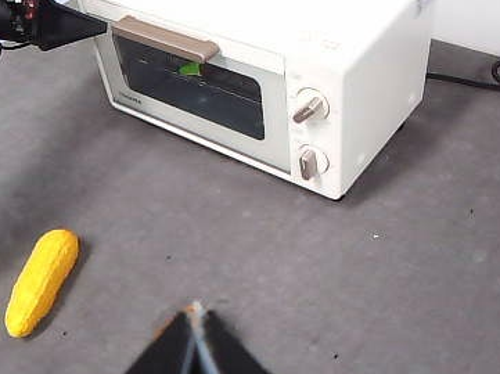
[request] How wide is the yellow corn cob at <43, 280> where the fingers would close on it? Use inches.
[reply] 1.9 inches.
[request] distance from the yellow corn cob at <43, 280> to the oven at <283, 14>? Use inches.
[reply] 14.6 inches.
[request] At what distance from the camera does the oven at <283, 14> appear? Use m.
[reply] 0.637 meters.
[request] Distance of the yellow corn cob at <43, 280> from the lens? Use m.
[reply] 0.662 meters.
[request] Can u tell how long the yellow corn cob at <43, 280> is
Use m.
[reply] 0.130 meters.
